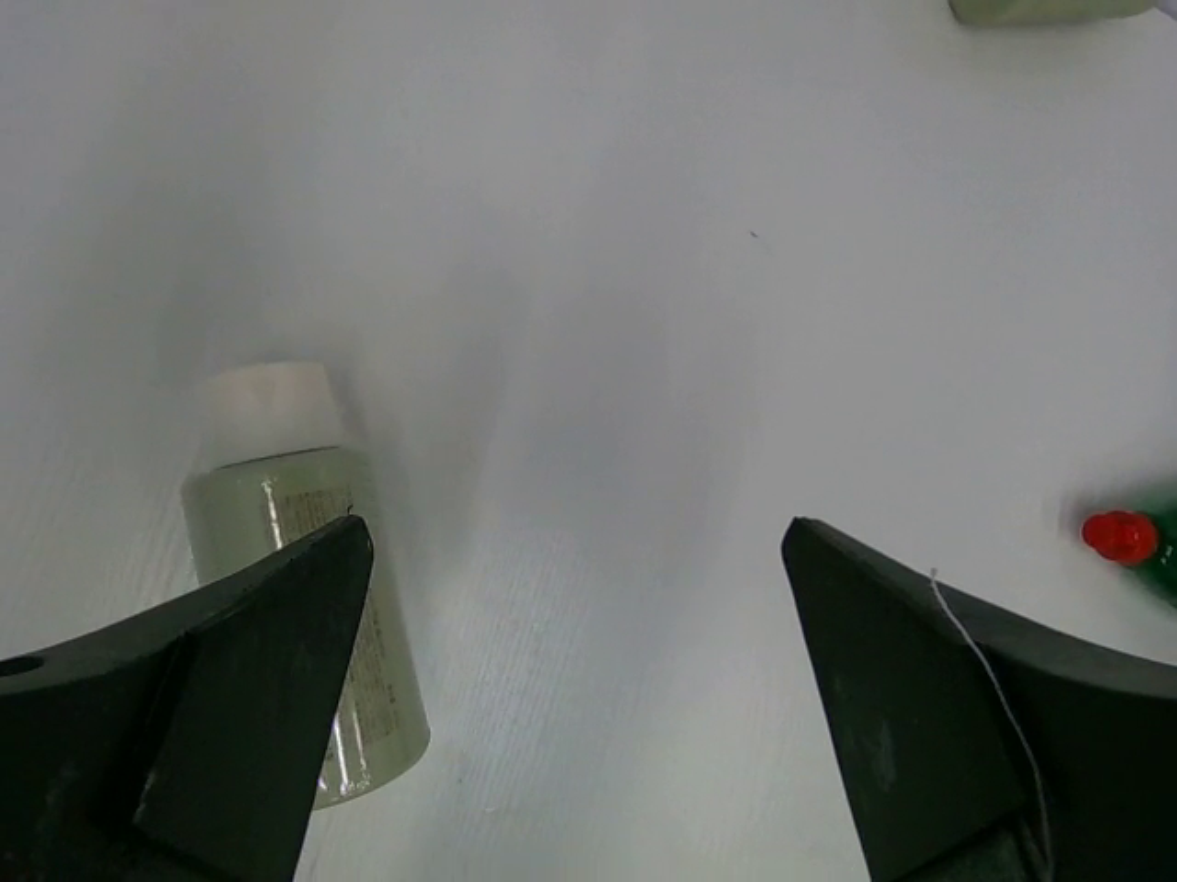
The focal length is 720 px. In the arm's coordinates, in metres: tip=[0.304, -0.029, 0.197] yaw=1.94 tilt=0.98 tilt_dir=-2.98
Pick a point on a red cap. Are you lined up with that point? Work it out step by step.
Red cap: at (1126, 537)
Where the gripper would land if it went straight down: (463, 523)
Gap right in the image ≈ 0.369 m
Gap up in the image ≈ -0.005 m
Image right, in the arm's axes = (cos(yaw), sin(yaw)) = (cos(1.94), sin(1.94)) = (-0.361, 0.933)
Image up, in the arm's axes = (-sin(yaw), cos(yaw)) = (-0.933, -0.361)
Move = gap right × image right + gap up × image up = 0.369 × (-0.361, 0.933) + (-0.005) × (-0.933, -0.361) = (-0.129, 0.346) m
Goal = tip + move = (0.304, -0.029) + (-0.129, 0.346) = (0.175, 0.317) m
Distance to move = √((-0.129)² + 0.346²) = 0.369 m
Lined up (within 0.02 m)? 0.369 ≥ 0.02, so no
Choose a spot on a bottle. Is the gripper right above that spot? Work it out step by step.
Bottle: at (276, 476)
Where the gripper would land if it went straight down: (463, 523)
Gap right in the image ≈ -0.072 m
Gap up in the image ≈ 0.016 m
Image right, in the arm's axes = (cos(yaw), sin(yaw)) = (cos(1.94), sin(1.94)) = (-0.361, 0.933)
Image up, in the arm's axes = (-sin(yaw), cos(yaw)) = (-0.933, -0.361)
Move = gap right × image right + gap up × image up = -0.072 × (-0.361, 0.933) + 0.016 × (-0.933, -0.361) = (0.011, -0.073) m
Goal = tip + move = (0.304, -0.029) + (0.011, -0.073) = (0.315, -0.102) m
Distance to move = √(0.011² + (-0.073)²) = 0.074 m
Lined up (within 0.02 m)? 0.074 ≥ 0.02, so no
